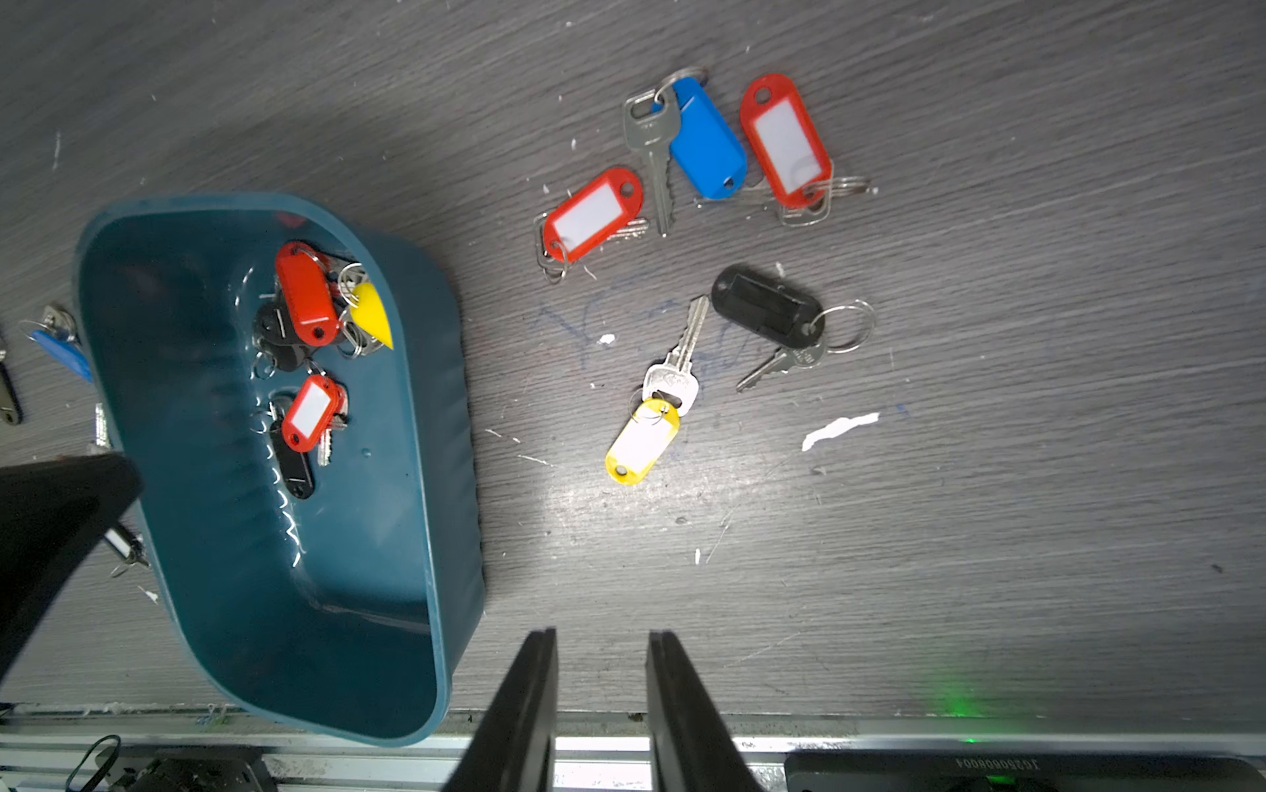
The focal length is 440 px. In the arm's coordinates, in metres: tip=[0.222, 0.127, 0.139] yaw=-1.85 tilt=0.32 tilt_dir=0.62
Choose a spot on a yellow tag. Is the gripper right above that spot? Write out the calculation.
Yellow tag: at (653, 427)
Spot straight below the gripper: (685, 436)
Offset right in the picture ≈ -0.015 m
Offset up in the picture ≈ 0.005 m
Picture right, in the arm's axes = (cos(yaw), sin(yaw)) = (cos(-1.85), sin(-1.85)) = (-0.276, -0.961)
Picture up, in the arm's axes = (-sin(yaw), cos(yaw)) = (0.961, -0.276)
Move = offset right × picture right + offset up × picture up = -0.015 × (-0.276, -0.961) + 0.005 × (0.961, -0.276) = (0.009, 0.013) m
Target = tip + move = (0.222, 0.127) + (0.009, 0.013) = (0.231, 0.140) m
Distance to move = √(0.009² + 0.013²) = 0.016 m
Lined up (within 0.02 m)? 0.016 < 0.02, so yes
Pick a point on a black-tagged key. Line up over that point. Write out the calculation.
Black-tagged key: at (753, 301)
Spot straight below the gripper: (685, 436)
Offset right in the picture ≈ 0.027 m
Offset up in the picture ≈ 0.062 m
Picture right, in the arm's axes = (cos(yaw), sin(yaw)) = (cos(-1.85), sin(-1.85)) = (-0.276, -0.961)
Picture up, in the arm's axes = (-sin(yaw), cos(yaw)) = (0.961, -0.276)
Move = offset right × picture right + offset up × picture up = 0.027 × (-0.276, -0.961) + 0.062 × (0.961, -0.276) = (0.052, -0.043) m
Target = tip + move = (0.222, 0.127) + (0.052, -0.043) = (0.274, 0.084) m
Distance to move = √(0.052² + (-0.043)²) = 0.067 m
Lined up before the move (within 0.02 m)? 0.067 ≥ 0.02, so no
